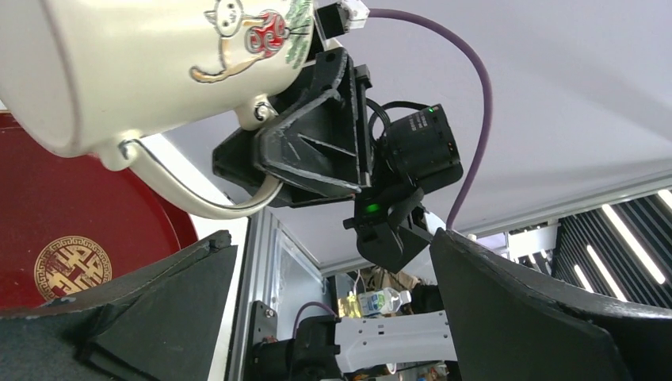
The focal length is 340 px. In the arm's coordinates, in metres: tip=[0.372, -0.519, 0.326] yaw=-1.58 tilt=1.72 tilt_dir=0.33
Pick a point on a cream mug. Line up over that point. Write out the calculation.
Cream mug: pixel (122, 69)
Spot straight below the gripper: left of the image
Offset right in the image ~ -0.093 m (measured parallel to the ground, though from here the point appears right of the landing spot)
Offset up in the image ~ -0.015 m
Image right, in the arm's axes = (cos(yaw), sin(yaw)) = (cos(-1.58), sin(-1.58)) = (-0.009, -1.000)
Image up, in the arm's axes = (-sin(yaw), cos(yaw)) = (1.000, -0.009)
Move = offset right * image right + offset up * image up = -0.093 * (-0.009, -1.000) + (-0.015) * (1.000, -0.009) = (-0.014, 0.093) m
Target = tip + move = (0.372, -0.519) + (-0.014, 0.093) = (0.358, -0.426) m
Length of the move = sqrt((-0.014)**2 + 0.093**2) = 0.094 m
Already lined up (within 0.02 m)? 0.094 >= 0.02, so no
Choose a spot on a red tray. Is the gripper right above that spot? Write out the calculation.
Red tray: pixel (89, 226)
Spot straight below the gripper: left of the image
Offset right in the image ~ -0.012 m (measured parallel to the ground, though from here the point appears right of the landing spot)
Offset up in the image ~ 0.165 m
Image right, in the arm's axes = (cos(yaw), sin(yaw)) = (cos(-1.58), sin(-1.58)) = (-0.009, -1.000)
Image up, in the arm's axes = (-sin(yaw), cos(yaw)) = (1.000, -0.009)
Move = offset right * image right + offset up * image up = -0.012 * (-0.009, -1.000) + 0.165 * (1.000, -0.009) = (0.165, 0.011) m
Target = tip + move = (0.372, -0.519) + (0.165, 0.011) = (0.537, -0.508) m
Length of the move = sqrt(0.165**2 + 0.011**2) = 0.165 m
Lined up (within 0.02 m)? 0.165 >= 0.02, so no
